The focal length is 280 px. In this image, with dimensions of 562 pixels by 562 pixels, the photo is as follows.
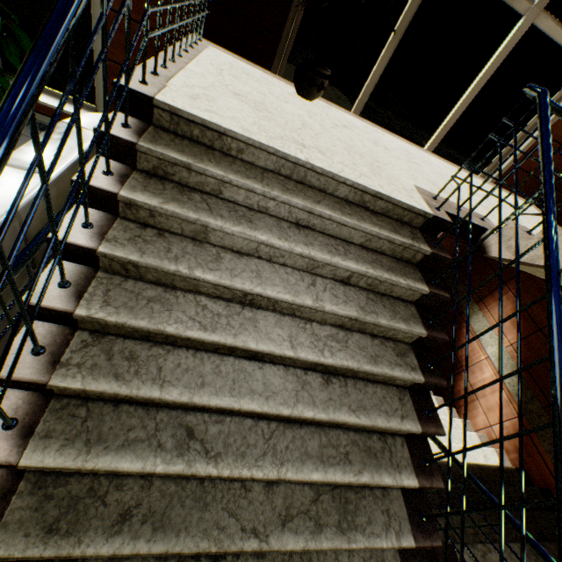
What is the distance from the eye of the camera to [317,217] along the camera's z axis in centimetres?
207

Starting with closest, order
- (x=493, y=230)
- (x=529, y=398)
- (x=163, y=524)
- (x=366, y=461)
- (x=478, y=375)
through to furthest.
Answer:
(x=163, y=524), (x=366, y=461), (x=493, y=230), (x=529, y=398), (x=478, y=375)

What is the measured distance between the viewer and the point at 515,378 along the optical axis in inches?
179

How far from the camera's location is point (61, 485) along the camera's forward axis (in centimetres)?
136

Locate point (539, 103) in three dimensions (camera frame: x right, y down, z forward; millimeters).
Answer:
(1723, -1185, 1872)

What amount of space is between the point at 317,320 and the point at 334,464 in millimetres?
909

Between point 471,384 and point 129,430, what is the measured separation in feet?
19.2

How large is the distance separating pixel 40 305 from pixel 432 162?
4472 millimetres

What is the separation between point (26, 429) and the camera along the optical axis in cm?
131

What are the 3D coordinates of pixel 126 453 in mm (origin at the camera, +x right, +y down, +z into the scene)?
(-767, 859, 1399)

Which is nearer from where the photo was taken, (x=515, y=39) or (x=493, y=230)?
(x=493, y=230)

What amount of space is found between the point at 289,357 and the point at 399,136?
13.8 feet

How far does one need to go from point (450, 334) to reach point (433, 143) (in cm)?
377

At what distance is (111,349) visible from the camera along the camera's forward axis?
4.99 feet

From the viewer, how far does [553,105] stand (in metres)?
2.14

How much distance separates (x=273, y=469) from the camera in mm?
1607

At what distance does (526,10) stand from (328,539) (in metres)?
5.71

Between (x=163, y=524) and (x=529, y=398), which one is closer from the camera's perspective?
(x=163, y=524)

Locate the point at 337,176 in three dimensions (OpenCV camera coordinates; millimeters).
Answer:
(427, -785, 2119)

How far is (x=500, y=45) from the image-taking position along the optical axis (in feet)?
11.8

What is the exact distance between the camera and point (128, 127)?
171 centimetres

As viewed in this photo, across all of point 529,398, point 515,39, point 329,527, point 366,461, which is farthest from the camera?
point 529,398
